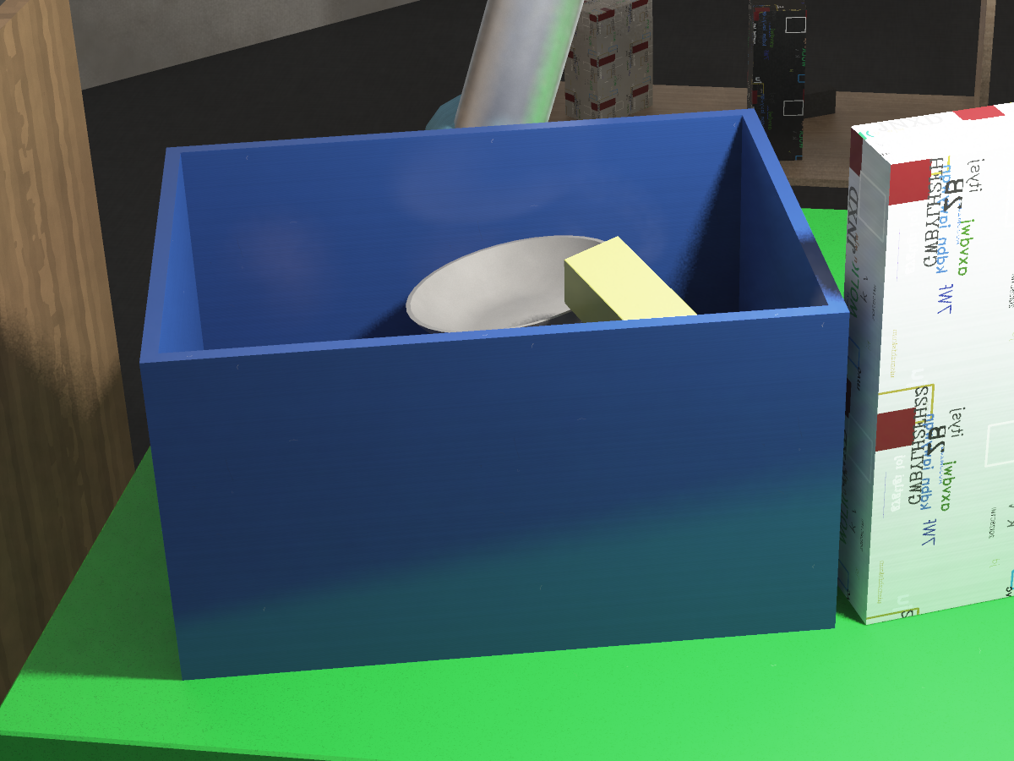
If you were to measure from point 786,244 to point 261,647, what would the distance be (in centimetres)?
40.7

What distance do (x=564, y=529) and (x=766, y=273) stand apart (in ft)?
0.83

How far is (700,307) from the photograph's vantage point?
157.5 cm

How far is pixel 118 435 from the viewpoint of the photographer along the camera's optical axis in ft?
6.87

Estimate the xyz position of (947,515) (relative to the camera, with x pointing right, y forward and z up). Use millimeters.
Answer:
(266, 1339, -81)

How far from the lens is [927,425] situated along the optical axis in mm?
1302

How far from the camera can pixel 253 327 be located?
1553mm

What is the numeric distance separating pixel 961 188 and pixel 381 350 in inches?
13.18

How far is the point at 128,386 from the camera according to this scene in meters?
2.91

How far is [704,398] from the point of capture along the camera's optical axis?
1.27 metres

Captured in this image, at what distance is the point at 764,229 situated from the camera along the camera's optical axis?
4.763 feet

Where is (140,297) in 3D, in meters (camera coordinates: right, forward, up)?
(-0.519, 3.135, 0.118)

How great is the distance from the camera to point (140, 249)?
327.1 cm

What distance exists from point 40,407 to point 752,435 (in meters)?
0.81

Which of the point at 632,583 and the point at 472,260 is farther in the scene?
the point at 472,260

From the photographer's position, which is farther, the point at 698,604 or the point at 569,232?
the point at 569,232

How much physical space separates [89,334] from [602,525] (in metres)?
0.83

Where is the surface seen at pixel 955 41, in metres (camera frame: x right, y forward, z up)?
(0.784, 3.875, 0.594)

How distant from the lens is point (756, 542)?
1.33 m

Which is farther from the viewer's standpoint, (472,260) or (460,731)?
(472,260)

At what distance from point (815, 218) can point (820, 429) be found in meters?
0.60
